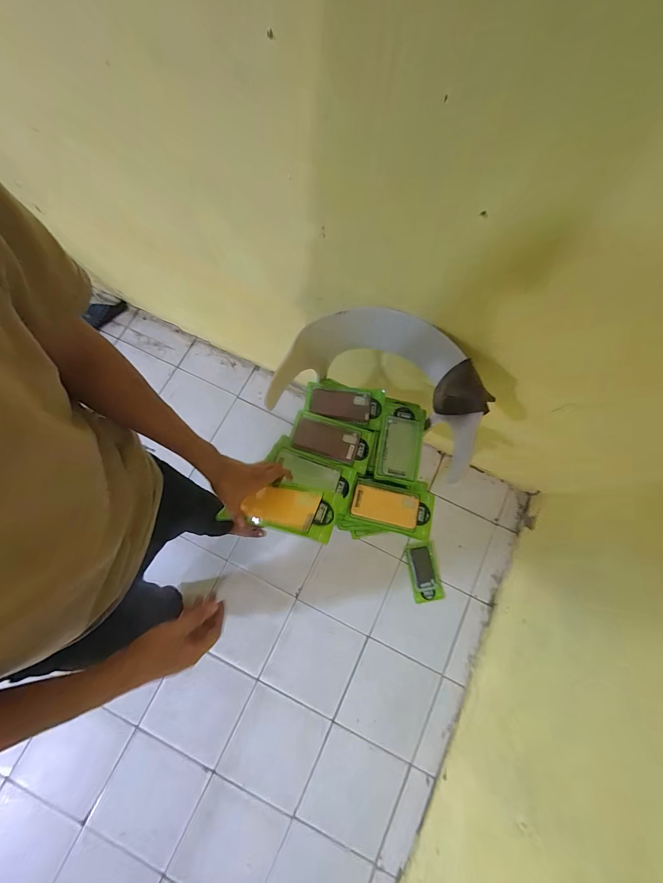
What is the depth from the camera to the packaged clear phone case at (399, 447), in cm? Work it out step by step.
Edge pixels: (406, 403), (394, 481)
Physical size parallel to the image plane ≈ 20.7 cm
Size in the image = sqrt((406 - 394)^2 + (481 - 403)^2) = 79 px
Focal length ≈ 340 px
Distance from the camera = focal length * physical size / size in the image = 340 * 20.7 / 79 = 89.1 cm
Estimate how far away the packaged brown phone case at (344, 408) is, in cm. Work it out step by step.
Edge pixels: (308, 398), (381, 412)
Physical size parallel to the image plane ≈ 19.9 cm
Size in the image = sqrt((381 - 308)^2 + (412 - 398)^2) = 74 px
Distance from the camera = focal length * physical size / size in the image = 340 * 19.9 / 74 = 91.4 cm
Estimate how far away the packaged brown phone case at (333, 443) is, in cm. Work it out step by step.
Edge pixels: (291, 433), (366, 456)
Physical size parallel to the image plane ≈ 20.0 cm
Size in the image = sqrt((366 - 291)^2 + (456 - 433)^2) = 78 px
Distance from the camera = focal length * physical size / size in the image = 340 * 20.0 / 78 = 87.2 cm
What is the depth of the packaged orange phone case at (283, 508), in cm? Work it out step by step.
Edge pixels: (243, 503), (334, 526)
Physical size parallel to the image plane ≈ 16.9 cm
Size in the image = sqrt((334 - 243)^2 + (526 - 503)^2) = 94 px
Distance from the camera = focal length * physical size / size in the image = 340 * 16.9 / 94 = 61.1 cm
